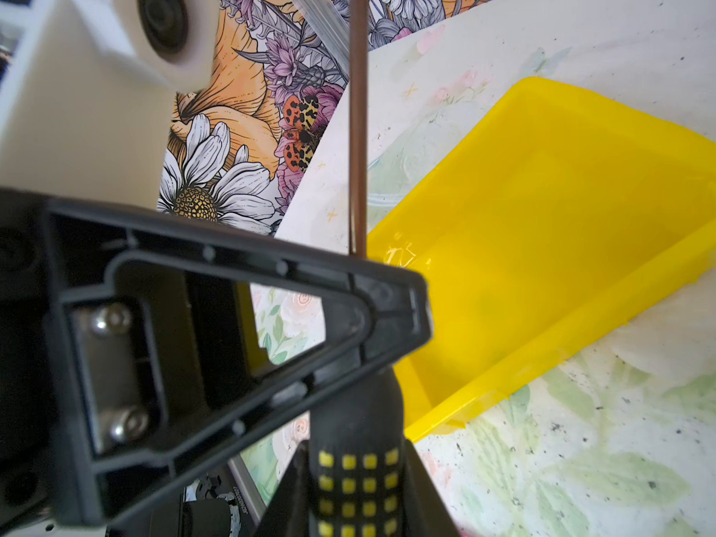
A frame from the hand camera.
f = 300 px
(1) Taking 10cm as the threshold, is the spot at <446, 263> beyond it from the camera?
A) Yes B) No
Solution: A) Yes
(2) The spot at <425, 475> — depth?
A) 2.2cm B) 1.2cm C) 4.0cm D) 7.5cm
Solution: D) 7.5cm
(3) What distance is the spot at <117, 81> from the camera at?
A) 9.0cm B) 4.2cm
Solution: A) 9.0cm
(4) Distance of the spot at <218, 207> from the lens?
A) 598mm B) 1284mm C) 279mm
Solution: A) 598mm
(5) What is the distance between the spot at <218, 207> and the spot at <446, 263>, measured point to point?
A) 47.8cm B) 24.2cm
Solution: A) 47.8cm
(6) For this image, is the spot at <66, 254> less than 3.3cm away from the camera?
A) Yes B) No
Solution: B) No
